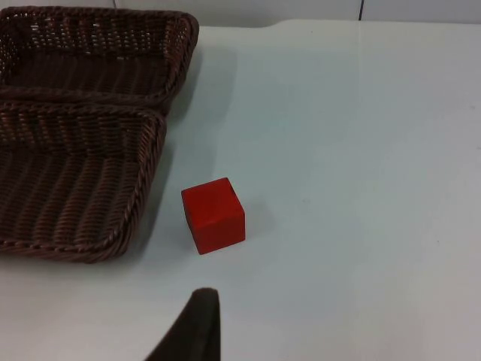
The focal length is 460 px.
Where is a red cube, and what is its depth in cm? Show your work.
Position in the image: (214, 210)
Endpoints: (204, 183), (225, 245)
Size in the image = sqrt((225 - 204)^2 + (245 - 183)^2) = 65 px
Real size: about 6.5 cm
Distance = focal length * real size / size in the image = 460 * 6.5 / 65 = 46.0 cm
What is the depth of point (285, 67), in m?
0.654
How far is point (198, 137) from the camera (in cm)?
56.8
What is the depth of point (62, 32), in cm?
65.3
